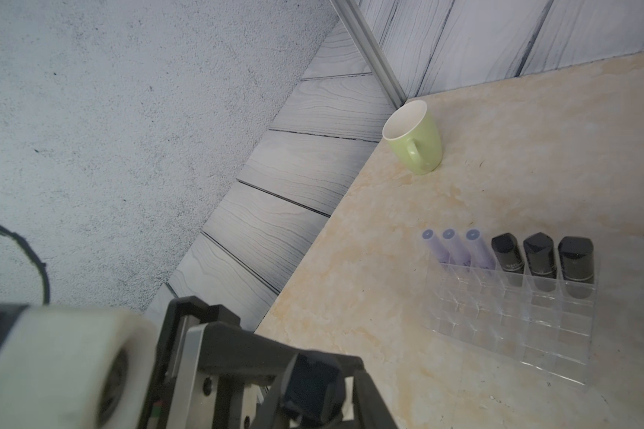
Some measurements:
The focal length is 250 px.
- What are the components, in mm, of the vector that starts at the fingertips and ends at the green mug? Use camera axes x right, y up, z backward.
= [148, 200, -309]
